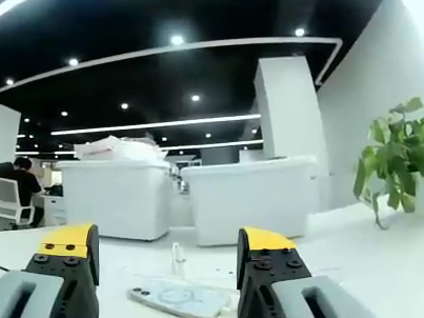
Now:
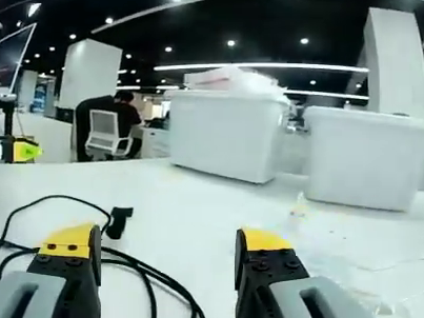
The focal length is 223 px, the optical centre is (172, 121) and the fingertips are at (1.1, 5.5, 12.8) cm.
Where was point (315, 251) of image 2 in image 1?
[201, 287]
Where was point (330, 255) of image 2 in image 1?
[216, 288]
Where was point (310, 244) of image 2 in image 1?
[197, 282]
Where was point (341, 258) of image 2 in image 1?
[225, 289]
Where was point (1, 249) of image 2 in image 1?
out of view
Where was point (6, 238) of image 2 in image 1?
out of view
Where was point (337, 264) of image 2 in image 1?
[219, 295]
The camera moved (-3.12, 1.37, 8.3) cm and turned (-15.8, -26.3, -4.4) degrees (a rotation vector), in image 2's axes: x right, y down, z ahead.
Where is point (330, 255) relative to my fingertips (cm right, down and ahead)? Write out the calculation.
In image 1: (216, 288)
Lens distortion: too large to triangulate
Depth ≈ 20.5 cm
Right of the camera ≈ 21.6 cm
Down from the camera ≈ 18.3 cm
From the fingertips = (right, down, depth) - fingertips = (21.6, 18.3, 20.5) - (1.1, 5.5, 12.8) = (20.5, 12.8, 7.7) cm
Would the fingertips close on that exact spot? no
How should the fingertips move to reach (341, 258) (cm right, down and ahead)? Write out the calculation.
In image 1: (225, 289)
Lens distortion: too large to triangulate
Depth ≈ 19.1 cm
Right of the camera ≈ 22.7 cm
Down from the camera ≈ 18.4 cm
From the fingertips = (right, down, depth) - fingertips = (22.7, 18.4, 19.1) - (1.1, 5.5, 12.8) = (21.6, 12.9, 6.3) cm
Would the fingertips close on that exact spot? no
